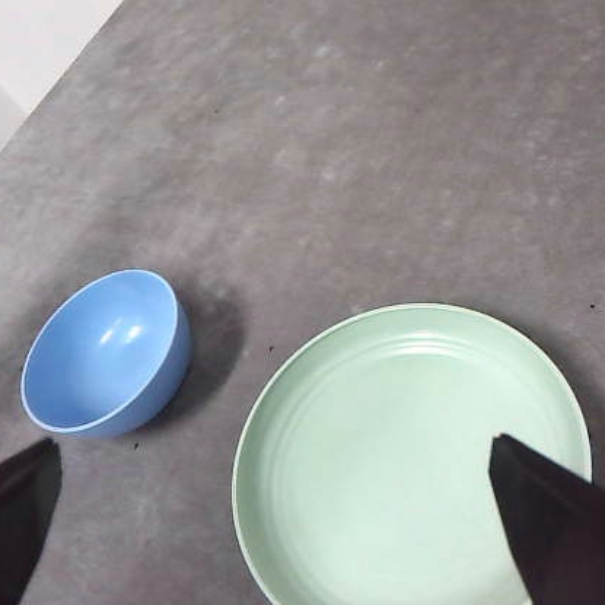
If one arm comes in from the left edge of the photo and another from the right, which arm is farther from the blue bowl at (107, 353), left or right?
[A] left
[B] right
B
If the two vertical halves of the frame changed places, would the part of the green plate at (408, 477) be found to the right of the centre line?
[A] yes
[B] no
B
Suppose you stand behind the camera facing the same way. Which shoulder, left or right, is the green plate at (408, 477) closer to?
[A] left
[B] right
B
